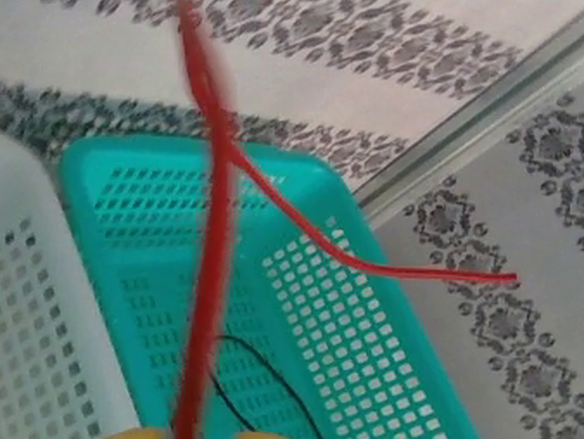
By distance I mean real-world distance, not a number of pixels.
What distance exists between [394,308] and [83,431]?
275 mm

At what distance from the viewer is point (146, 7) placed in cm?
37.9

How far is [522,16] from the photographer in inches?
22.76

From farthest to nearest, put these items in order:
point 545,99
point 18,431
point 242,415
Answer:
point 545,99 > point 242,415 > point 18,431

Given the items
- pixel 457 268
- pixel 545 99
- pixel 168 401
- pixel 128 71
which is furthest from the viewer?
pixel 457 268

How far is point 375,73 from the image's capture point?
560 mm

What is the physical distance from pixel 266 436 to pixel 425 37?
1.627 feet

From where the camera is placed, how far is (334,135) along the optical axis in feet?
2.057

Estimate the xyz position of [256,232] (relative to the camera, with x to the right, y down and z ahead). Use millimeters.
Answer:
(-31, 11, 578)

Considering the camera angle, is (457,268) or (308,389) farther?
(457,268)

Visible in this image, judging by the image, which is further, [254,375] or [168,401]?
[254,375]

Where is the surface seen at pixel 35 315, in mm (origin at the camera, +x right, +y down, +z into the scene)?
(-133, 50, 340)

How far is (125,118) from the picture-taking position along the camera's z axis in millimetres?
461

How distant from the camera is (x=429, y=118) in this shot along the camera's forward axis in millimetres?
677

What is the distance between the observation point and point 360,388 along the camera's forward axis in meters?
0.533

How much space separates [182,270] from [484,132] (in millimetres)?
326

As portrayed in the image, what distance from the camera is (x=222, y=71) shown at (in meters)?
0.466

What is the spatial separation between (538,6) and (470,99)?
122mm

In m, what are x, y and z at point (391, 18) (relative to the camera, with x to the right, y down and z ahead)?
(0.070, -0.144, 0.500)

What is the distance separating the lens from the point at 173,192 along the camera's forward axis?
47.5 centimetres

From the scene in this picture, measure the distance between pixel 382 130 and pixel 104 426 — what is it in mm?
427

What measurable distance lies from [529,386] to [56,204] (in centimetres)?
50.7

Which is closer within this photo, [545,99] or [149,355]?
[149,355]
